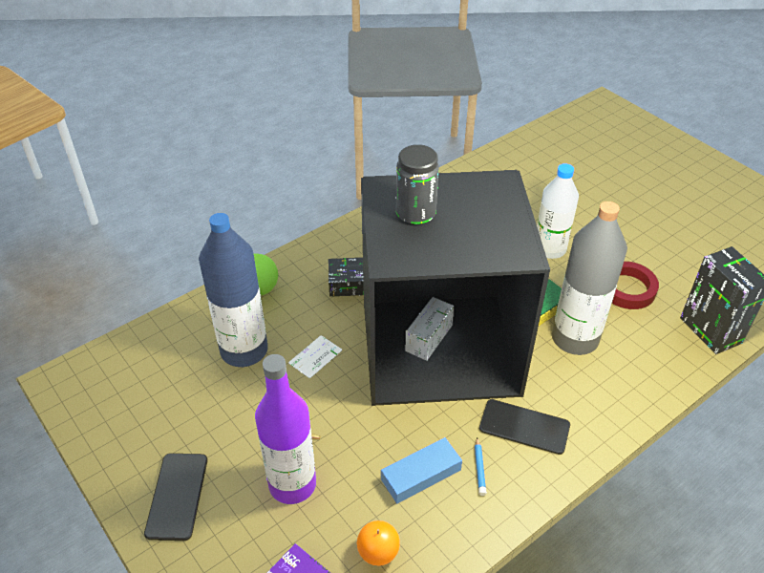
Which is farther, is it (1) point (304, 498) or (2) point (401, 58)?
(2) point (401, 58)

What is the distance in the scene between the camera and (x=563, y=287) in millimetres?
1383

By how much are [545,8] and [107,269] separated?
249.1 cm

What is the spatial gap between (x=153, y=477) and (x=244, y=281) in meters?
0.344

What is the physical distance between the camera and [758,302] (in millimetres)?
1381

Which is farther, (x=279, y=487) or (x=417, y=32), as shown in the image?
(x=417, y=32)

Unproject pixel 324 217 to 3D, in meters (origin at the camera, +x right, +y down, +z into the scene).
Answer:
(-0.206, -0.247, 2.852)

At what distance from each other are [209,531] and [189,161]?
211.0 cm

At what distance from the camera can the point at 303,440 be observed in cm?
114.1

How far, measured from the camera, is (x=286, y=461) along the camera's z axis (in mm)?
1155

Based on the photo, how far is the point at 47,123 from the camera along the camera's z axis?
2479 millimetres

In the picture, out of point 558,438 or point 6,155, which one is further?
point 6,155

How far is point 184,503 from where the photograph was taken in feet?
4.046

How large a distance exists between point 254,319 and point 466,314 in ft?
1.326

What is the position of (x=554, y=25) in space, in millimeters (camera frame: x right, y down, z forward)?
(826, -1252, 3834)

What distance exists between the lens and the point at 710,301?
4.657ft

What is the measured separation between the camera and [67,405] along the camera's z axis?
4.504ft
